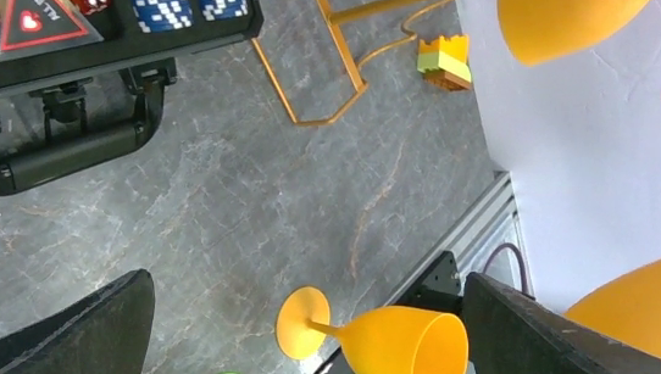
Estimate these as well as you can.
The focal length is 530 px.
Q1. Distance of the spot at column 61, row 173 from the lens?
A1. approximately 35.0 centimetres

Q2. Which object lies further away from the lens, the spot at column 103, row 223 or the spot at column 568, row 124?
A2. the spot at column 568, row 124

Q3. I need to know: is the spot at column 517, row 199 nearer the camera than the spot at column 390, row 50 is?
A3. nope

Q4. The spot at column 517, row 199 and the spot at column 103, row 223: distance?
A4. approximately 68.5 centimetres

Q5. How long would a straight line from the spot at column 129, row 361 to the spot at column 568, row 124 be?
A5. approximately 75.9 centimetres

Q6. Could you work out the distance between the spot at column 488, row 224 and the spot at column 390, row 50?
A6. approximately 33.3 centimetres

Q7. Which one is closer to the lens, the spot at column 129, row 361 or the spot at column 488, row 224, in this image?
A7. the spot at column 129, row 361

